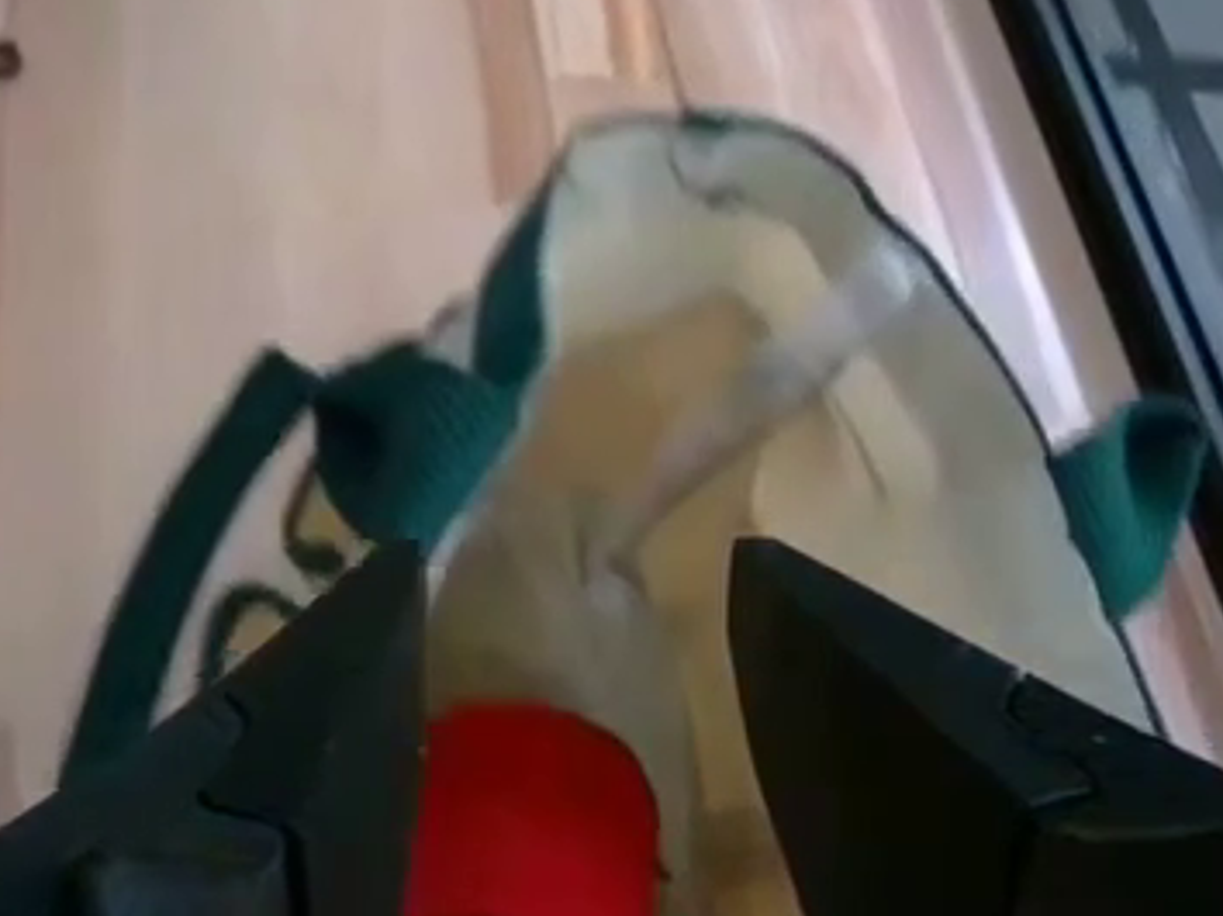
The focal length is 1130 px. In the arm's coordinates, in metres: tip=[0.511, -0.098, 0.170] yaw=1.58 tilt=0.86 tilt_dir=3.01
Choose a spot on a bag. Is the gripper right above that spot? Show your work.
Bag: pixel (713, 375)
Going straight down, the gripper lands at: (469, 774)
Offset right in the image ≈ 0.041 m
Offset up in the image ≈ 0.067 m
Image right, in the arm's axes = (cos(yaw), sin(yaw)) = (cos(1.58), sin(1.58)) = (-0.009, 1.000)
Image up, in the arm's axes = (-sin(yaw), cos(yaw)) = (-1.000, -0.009)
Move = offset right × image right + offset up × image up = 0.041 × (-0.009, 1.000) + 0.067 × (-1.000, -0.009) = (-0.067, 0.040) m
New position = tip + move = (0.511, -0.098) + (-0.067, 0.040) = (0.444, -0.058) m
Distance to move = √((-0.067)² + 0.040²) = 0.078 m
Lined up (within 0.02 m)? 0.078 ≥ 0.02, so no
